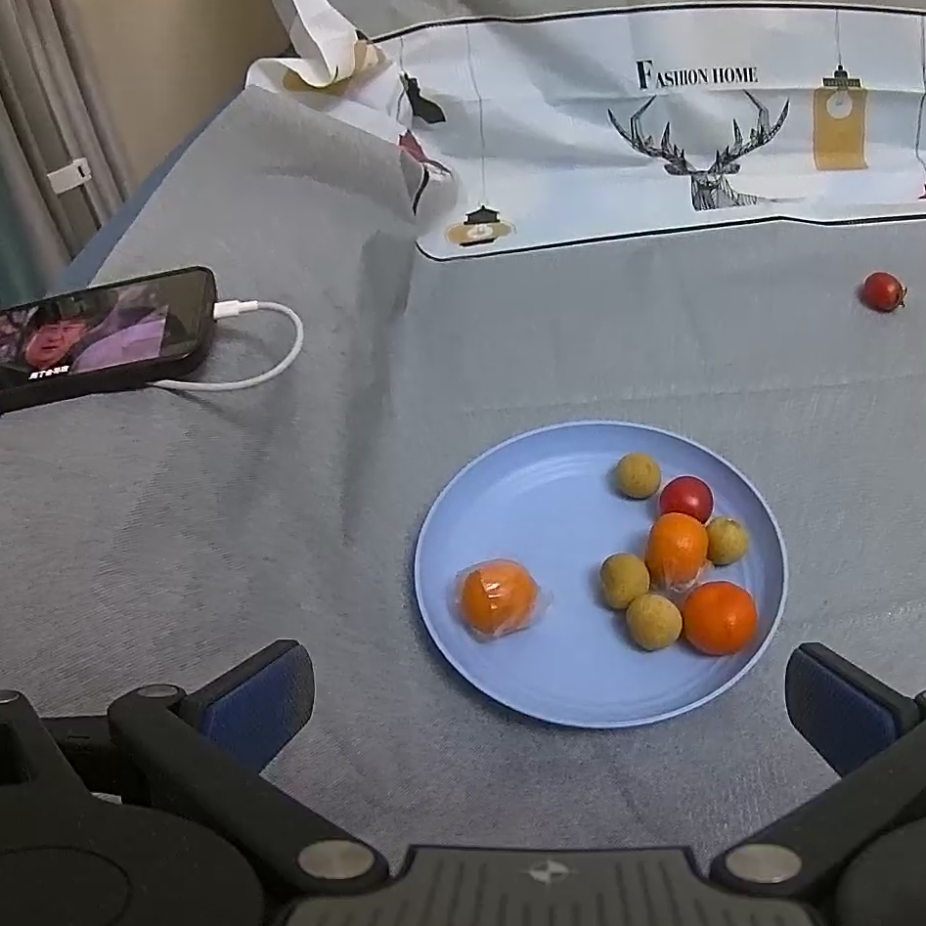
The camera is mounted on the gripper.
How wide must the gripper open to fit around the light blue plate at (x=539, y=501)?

approximately 7.6 inches

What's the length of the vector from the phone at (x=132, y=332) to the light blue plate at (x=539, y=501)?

approximately 9.5 inches

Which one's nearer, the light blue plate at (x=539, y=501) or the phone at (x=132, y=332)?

the phone

